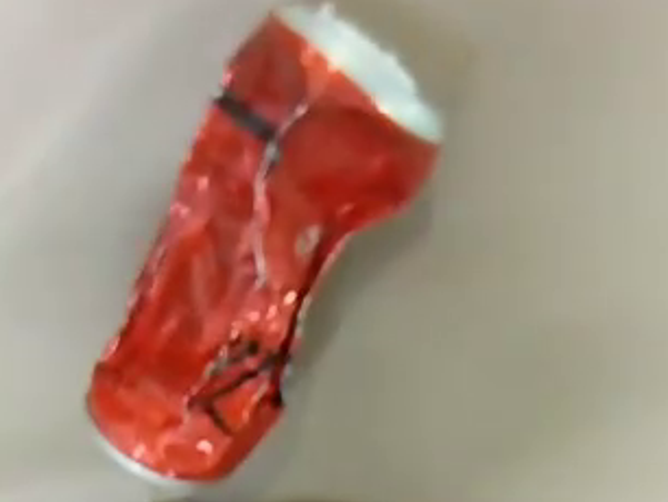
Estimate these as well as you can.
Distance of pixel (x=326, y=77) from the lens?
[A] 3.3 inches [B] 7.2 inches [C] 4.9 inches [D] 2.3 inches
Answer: [B]
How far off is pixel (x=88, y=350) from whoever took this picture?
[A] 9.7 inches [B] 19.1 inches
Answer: [A]
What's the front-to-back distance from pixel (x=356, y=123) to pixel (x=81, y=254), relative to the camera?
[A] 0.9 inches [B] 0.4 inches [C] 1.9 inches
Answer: [C]
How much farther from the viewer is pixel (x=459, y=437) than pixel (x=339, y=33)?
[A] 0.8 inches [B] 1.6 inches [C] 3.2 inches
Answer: [C]
